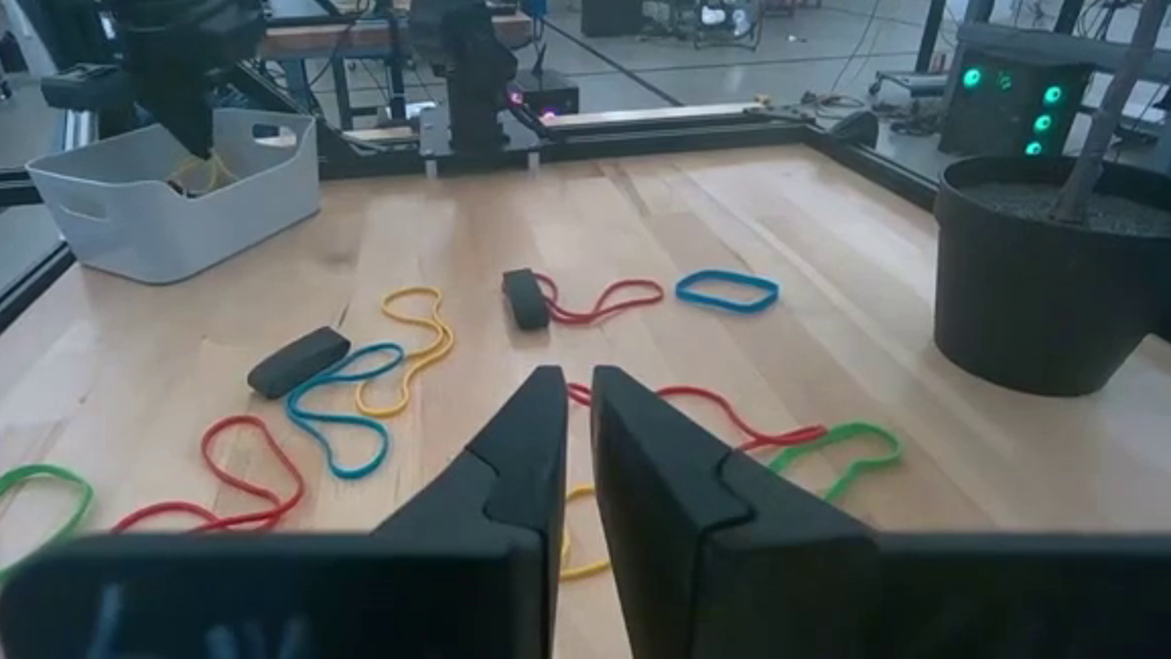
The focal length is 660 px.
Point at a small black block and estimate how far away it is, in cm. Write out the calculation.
Position in the image: (313, 351)
Edge pixels: (254, 389), (340, 335)
Size in pixels = √((340 − 254)² + (389 − 335)²) = 102 px
True size ≈ 5.6 cm
Depth = focal length × true size / size in pixels = 660 × 5.6 / 102 = 36.2 cm
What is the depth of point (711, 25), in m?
4.131
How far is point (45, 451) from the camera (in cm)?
32.9
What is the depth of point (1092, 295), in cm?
30.4
